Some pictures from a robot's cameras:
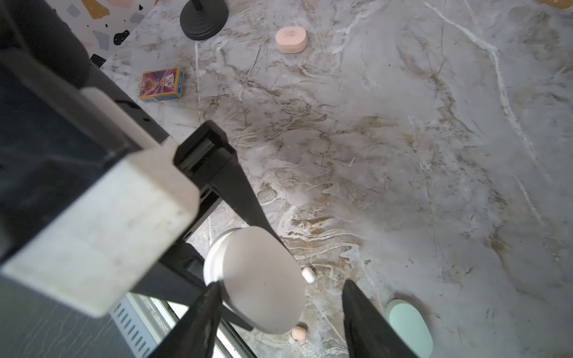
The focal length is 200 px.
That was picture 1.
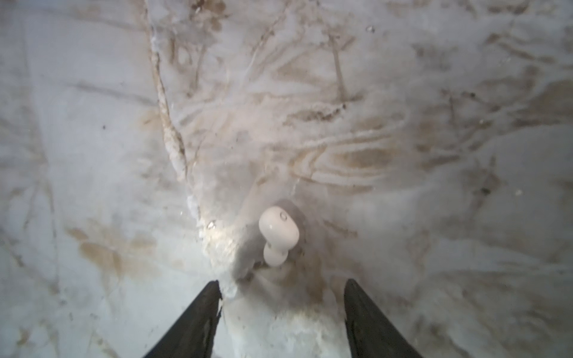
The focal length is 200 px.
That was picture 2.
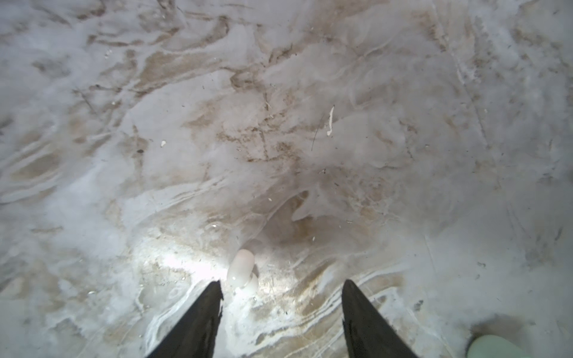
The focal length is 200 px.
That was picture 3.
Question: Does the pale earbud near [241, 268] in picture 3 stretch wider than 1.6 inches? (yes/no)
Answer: No.

